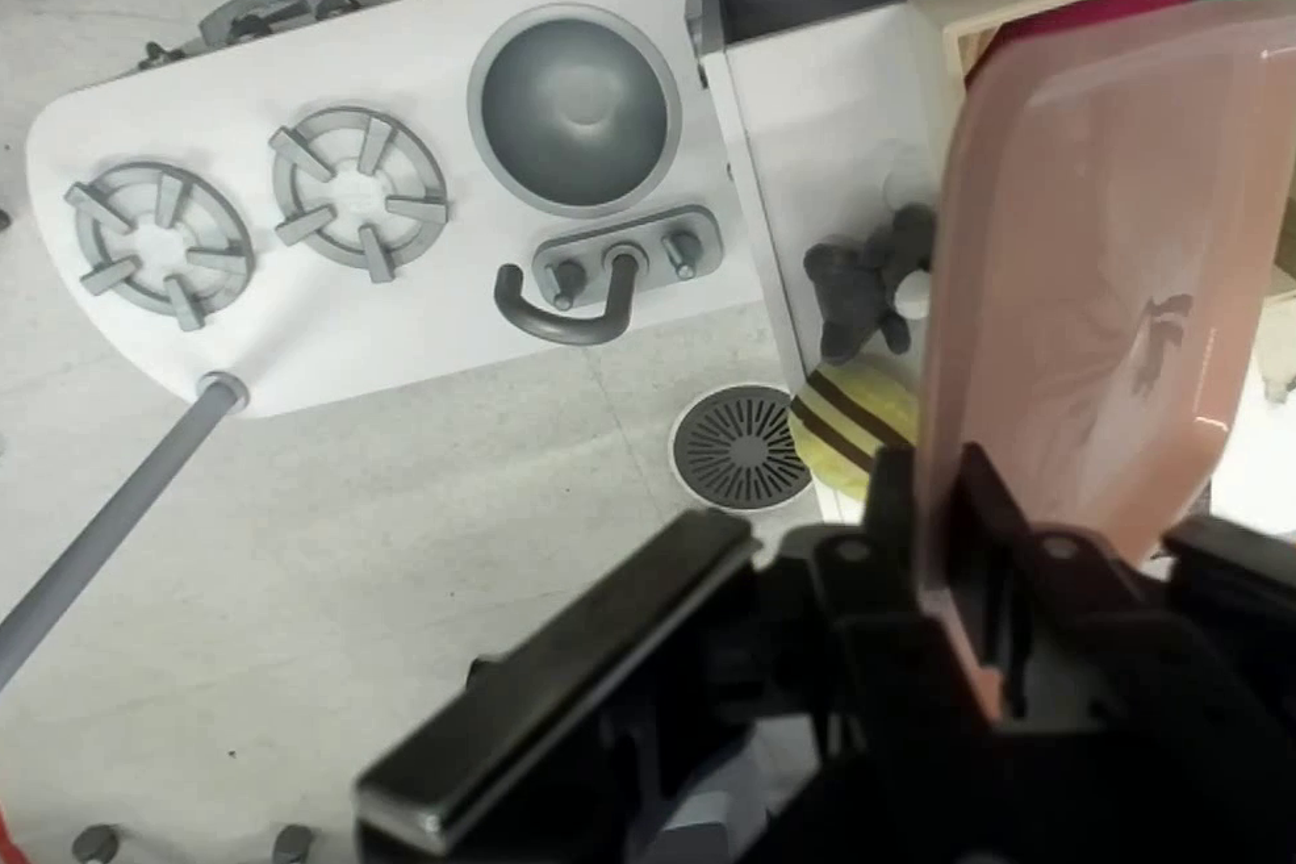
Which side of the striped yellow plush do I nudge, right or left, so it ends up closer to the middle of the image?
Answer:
right
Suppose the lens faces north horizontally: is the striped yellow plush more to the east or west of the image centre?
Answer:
east
